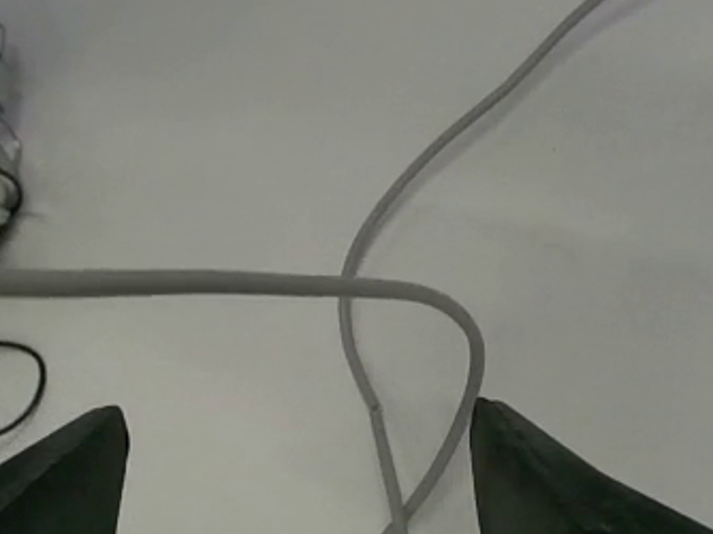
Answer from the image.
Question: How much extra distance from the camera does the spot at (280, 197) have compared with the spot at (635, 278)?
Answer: Close to 8 centimetres.

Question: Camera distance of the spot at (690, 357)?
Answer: It's about 24 centimetres away.

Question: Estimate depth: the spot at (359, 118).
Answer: About 33 centimetres from the camera.

